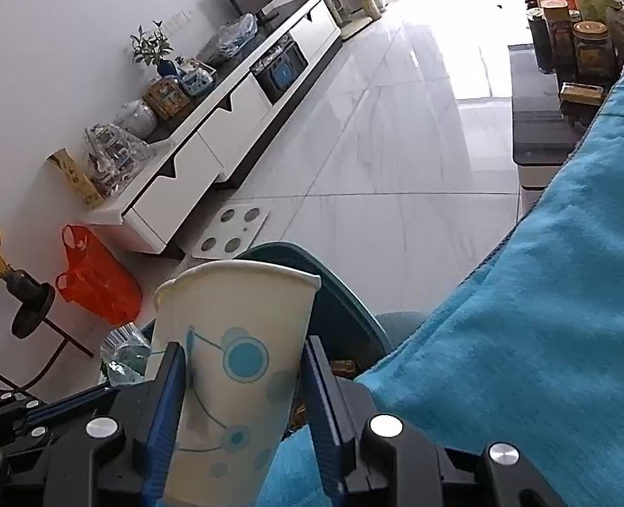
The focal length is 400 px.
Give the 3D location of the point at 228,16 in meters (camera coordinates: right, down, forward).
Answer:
(-0.449, -1.445, 2.101)

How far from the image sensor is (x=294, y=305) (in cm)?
10.9

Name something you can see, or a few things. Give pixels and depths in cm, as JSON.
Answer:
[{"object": "paper cup", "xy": [234, 384], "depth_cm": 9.9}, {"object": "blue towel", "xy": [565, 358], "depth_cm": 11.9}]

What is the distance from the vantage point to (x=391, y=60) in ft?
6.75

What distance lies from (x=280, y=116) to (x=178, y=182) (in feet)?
2.49

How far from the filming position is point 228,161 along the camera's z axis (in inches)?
68.17

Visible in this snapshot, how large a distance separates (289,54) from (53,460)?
2.26 meters

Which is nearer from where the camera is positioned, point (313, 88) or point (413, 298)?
point (413, 298)

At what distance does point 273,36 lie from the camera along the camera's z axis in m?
1.95

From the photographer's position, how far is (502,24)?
184.5 cm

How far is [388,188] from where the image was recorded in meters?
1.35

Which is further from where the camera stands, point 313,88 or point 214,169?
point 313,88

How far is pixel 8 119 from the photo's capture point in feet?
3.97

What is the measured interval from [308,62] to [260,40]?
32.5 centimetres

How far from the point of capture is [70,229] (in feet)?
4.56

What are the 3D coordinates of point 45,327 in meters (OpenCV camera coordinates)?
(-1.077, 0.311, 1.366)

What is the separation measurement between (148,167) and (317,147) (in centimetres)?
72.9

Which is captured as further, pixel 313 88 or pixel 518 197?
pixel 313 88
